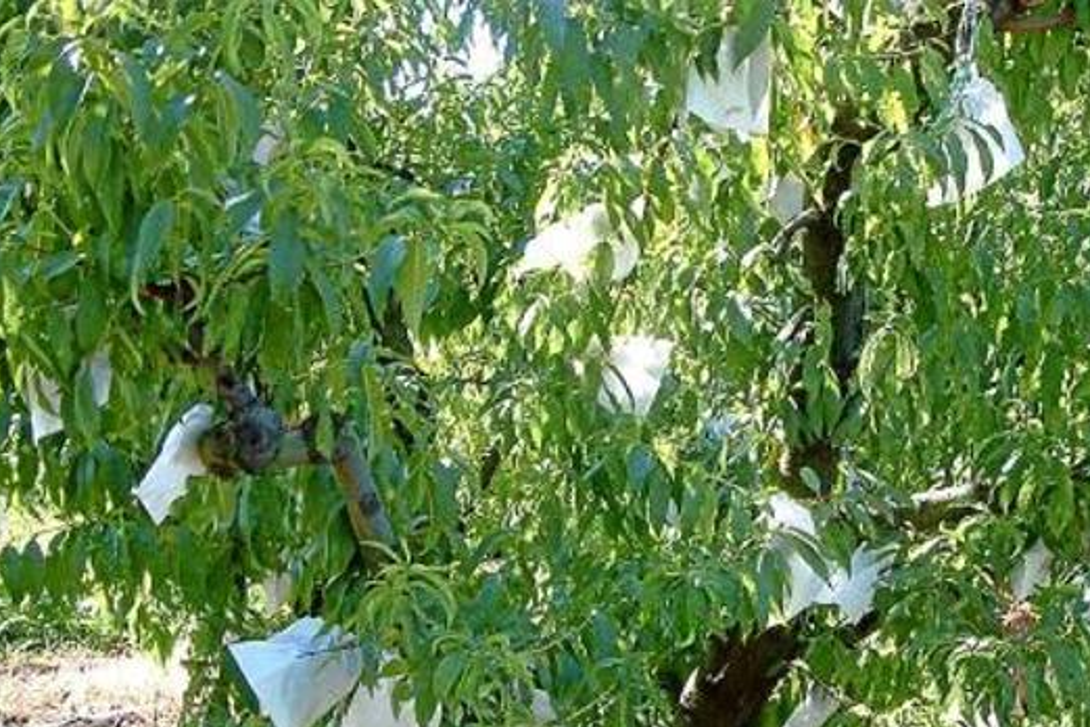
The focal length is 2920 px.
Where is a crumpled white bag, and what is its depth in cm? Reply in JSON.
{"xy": [978, 141], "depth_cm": 398.8}
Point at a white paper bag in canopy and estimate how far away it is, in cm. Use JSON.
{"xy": [299, 673], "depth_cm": 385.3}
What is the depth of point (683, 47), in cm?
381.2
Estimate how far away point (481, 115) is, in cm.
455.4
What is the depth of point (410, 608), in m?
3.79
